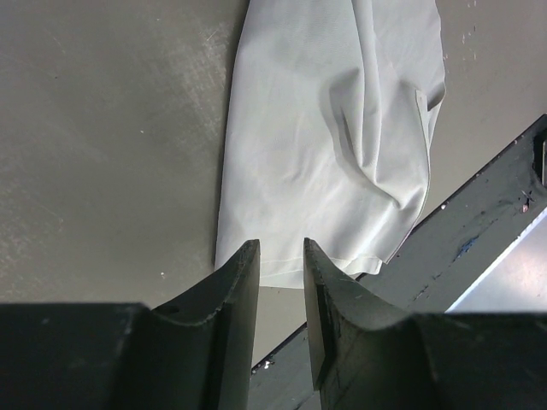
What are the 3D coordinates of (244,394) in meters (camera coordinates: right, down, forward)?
(-0.010, 0.056, 0.098)

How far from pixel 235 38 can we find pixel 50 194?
10.3 centimetres

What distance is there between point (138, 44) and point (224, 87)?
4.0 centimetres

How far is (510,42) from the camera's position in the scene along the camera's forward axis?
252 millimetres

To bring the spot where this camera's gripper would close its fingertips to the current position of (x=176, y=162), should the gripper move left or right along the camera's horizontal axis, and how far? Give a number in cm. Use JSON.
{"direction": "left", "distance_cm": 4.8}

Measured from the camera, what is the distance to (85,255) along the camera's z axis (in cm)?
14.8

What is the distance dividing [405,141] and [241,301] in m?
0.179

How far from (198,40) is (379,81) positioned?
109mm

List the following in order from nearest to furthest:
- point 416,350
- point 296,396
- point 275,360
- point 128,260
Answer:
point 416,350 → point 128,260 → point 275,360 → point 296,396

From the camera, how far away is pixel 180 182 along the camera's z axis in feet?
0.523

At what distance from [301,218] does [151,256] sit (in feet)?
0.287

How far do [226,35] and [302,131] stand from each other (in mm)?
62

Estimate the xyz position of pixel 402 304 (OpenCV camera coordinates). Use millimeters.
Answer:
(107, 85, 284)

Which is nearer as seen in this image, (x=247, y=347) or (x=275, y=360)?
(x=247, y=347)

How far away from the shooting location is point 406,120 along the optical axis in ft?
0.725

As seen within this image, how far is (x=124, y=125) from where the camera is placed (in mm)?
139

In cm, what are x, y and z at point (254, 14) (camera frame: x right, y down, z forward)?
(-1.1, -8.7, 15.0)

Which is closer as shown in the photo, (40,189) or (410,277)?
(40,189)

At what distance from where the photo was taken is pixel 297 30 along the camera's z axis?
16.3cm

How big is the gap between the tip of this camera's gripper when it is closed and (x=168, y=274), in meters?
0.063

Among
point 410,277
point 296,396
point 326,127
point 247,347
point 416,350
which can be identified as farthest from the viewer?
point 410,277

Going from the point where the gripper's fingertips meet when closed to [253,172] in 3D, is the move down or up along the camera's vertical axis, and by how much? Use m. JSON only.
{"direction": "up", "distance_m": 0.036}

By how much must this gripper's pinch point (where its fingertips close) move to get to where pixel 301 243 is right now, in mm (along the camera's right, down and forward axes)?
(14, 4, 61)

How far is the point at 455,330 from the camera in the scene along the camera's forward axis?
3.3 cm

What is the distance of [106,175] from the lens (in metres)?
0.142

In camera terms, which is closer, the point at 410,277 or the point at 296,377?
the point at 296,377

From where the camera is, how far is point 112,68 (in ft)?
0.429
